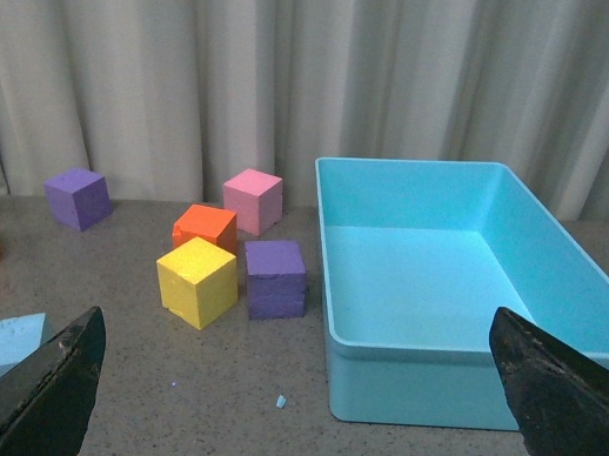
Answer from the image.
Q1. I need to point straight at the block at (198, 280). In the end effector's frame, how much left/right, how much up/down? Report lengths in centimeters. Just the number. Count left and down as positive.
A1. 5.9, 21.2

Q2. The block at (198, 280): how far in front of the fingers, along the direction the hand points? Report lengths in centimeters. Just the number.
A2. 28.5

